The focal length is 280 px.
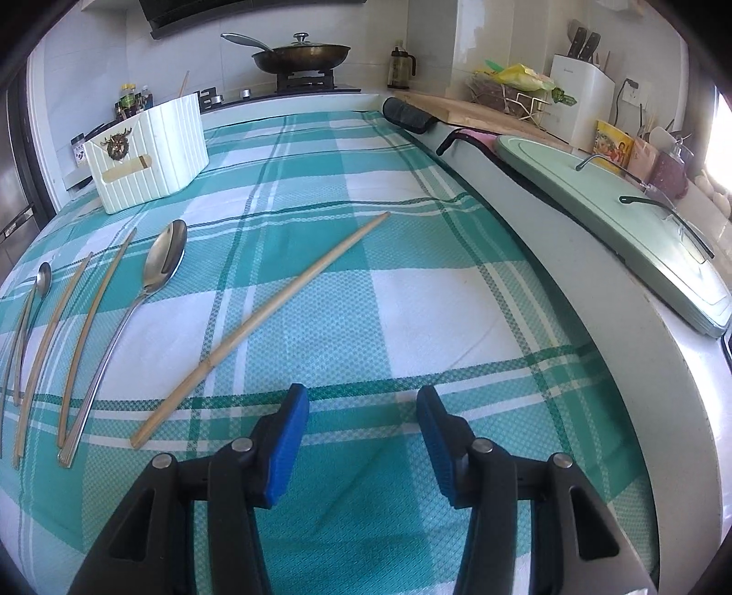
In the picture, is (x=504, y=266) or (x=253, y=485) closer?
(x=253, y=485)

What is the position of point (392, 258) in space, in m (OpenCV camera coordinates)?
(0.021, -0.039, 0.185)

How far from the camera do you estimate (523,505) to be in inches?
3.36

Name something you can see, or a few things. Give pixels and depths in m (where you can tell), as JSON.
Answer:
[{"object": "holder", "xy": [147, 151], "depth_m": 0.217}, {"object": "knife block", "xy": [581, 92]}, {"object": "spoon", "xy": [160, 270], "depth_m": 0.163}, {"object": "lidded pan", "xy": [300, 55]}]

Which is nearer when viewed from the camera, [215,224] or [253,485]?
[253,485]

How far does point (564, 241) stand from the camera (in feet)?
0.451

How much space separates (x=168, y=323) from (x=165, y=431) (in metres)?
0.072

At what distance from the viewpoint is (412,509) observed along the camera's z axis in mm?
90

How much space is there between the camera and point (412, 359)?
0.448 feet

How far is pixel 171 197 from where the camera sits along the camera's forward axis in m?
0.271

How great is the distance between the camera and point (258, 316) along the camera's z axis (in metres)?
0.150

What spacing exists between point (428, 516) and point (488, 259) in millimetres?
167

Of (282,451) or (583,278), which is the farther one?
(583,278)

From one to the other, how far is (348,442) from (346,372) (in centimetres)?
3.4

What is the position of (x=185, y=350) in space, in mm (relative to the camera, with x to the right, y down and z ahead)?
(-98, 19, 134)

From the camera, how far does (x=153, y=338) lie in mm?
138

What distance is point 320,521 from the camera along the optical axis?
87 millimetres

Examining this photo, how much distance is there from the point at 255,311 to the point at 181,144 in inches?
11.11
